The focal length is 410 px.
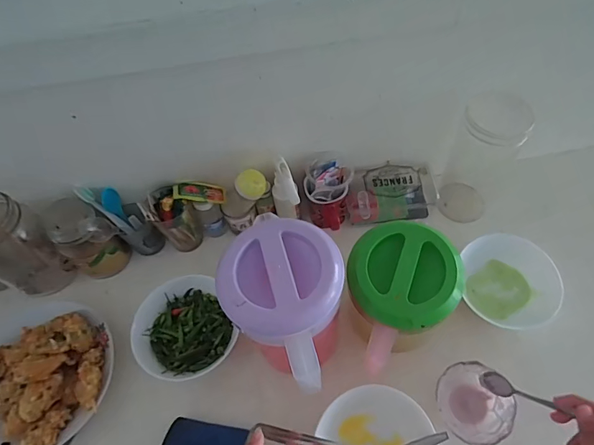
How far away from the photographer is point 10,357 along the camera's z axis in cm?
56.8

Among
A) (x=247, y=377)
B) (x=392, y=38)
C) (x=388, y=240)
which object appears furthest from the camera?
(x=392, y=38)

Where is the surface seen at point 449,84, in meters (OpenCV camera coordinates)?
(0.240, -0.216, 0.628)

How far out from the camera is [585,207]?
0.724m

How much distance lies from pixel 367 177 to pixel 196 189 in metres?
0.264

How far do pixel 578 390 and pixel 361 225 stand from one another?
0.464m

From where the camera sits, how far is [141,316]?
59.0 cm

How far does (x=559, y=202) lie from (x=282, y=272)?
1.993ft

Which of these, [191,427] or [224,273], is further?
[191,427]

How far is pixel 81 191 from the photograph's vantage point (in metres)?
0.609

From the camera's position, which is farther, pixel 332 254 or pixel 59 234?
pixel 59 234

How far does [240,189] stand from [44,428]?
380mm

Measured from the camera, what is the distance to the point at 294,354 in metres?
0.393

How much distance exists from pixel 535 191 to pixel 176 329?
26.37 inches

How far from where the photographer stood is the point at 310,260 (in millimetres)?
416

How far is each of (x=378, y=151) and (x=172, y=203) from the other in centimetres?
35.9

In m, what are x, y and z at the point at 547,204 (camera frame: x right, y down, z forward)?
(0.472, -0.035, 0.742)

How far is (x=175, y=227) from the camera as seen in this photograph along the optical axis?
64.2 centimetres

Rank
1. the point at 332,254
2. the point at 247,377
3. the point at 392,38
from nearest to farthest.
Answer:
the point at 332,254 < the point at 247,377 < the point at 392,38

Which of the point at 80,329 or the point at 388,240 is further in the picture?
the point at 80,329

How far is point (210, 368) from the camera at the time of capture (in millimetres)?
561

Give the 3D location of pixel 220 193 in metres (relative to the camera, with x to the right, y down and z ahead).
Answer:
(-0.115, -0.044, 0.642)

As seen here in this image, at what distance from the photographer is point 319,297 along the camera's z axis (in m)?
0.400
